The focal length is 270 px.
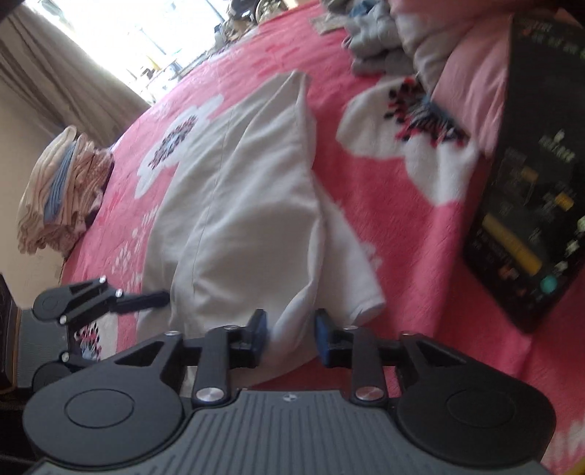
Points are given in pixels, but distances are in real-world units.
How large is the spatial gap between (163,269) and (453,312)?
24.8cm

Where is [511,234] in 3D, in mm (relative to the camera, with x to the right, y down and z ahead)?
(120, -9, 112)

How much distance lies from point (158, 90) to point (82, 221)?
274.7cm

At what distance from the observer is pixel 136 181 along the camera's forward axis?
49.3cm

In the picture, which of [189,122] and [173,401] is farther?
[189,122]

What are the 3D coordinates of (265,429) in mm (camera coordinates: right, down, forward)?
(-5, 36, 47)

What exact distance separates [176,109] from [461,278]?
28.49 inches

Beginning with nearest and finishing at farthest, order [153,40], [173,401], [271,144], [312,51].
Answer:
[173,401] → [271,144] → [312,51] → [153,40]

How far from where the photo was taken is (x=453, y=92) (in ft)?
0.490

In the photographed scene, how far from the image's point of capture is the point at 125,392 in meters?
0.051

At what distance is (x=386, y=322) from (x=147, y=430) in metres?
0.138

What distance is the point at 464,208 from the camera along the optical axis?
0.144 m

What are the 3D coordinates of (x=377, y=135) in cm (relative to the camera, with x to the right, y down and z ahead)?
(7.9, -10.6, 22.4)

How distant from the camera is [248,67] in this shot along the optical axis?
0.506 metres

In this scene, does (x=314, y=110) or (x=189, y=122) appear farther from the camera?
(x=189, y=122)

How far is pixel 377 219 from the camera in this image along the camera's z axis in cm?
18.5

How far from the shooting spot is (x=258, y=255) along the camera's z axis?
0.186 m

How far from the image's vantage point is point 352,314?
151 mm

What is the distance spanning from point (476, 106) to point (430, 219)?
0.086m

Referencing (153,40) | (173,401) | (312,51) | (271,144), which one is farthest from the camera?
(153,40)

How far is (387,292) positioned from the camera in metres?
0.158

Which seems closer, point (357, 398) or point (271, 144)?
point (357, 398)

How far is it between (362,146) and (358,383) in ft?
0.700
